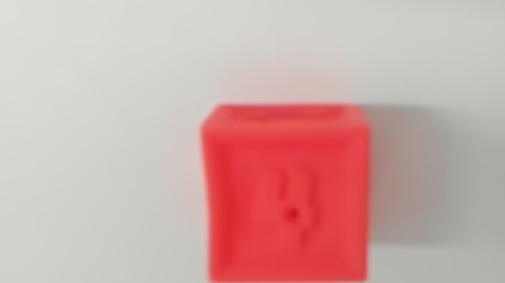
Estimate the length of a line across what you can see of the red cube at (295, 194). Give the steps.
True size ≈ 5.2 cm
Endpoints: (209, 194), (368, 194)
Apparent size = 368 - 209 = 159 px
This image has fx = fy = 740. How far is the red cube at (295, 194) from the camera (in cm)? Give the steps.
Depth = focal length * true size / apparent size = 740 * 5.2 / 159 = 24.2 cm
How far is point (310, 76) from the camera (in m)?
0.275
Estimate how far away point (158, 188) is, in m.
0.287
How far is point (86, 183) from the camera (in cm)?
28.6
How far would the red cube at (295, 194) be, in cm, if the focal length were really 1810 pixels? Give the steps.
Depth = focal length * true size / apparent size = 1810 * 5.2 / 159 = 59.2 cm
